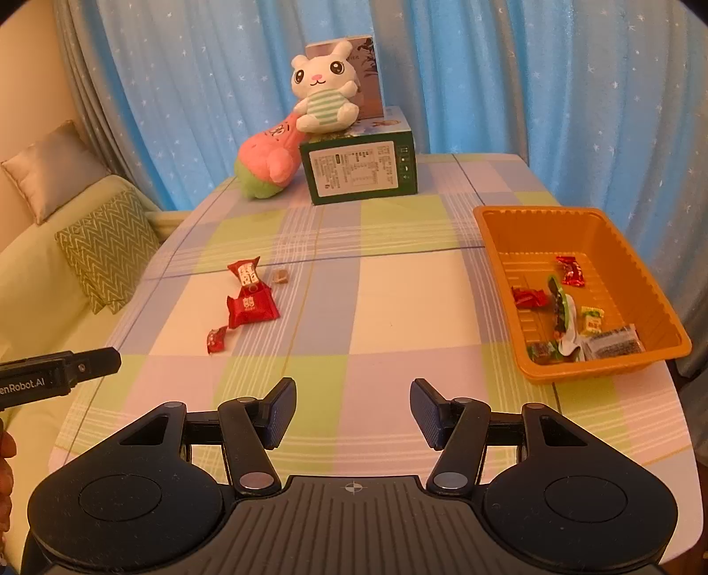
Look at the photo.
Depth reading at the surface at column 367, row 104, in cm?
59.3 cm
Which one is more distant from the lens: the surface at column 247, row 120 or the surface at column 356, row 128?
the surface at column 247, row 120
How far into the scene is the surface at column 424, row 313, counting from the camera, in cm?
38.9 cm
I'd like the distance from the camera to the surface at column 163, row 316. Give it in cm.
46.6 cm
